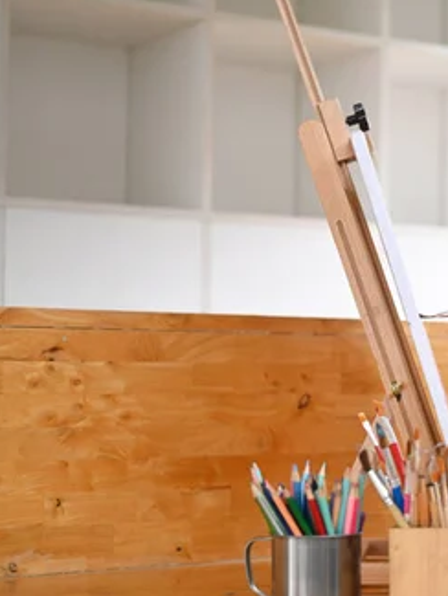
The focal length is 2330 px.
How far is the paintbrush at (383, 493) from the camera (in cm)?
238.5
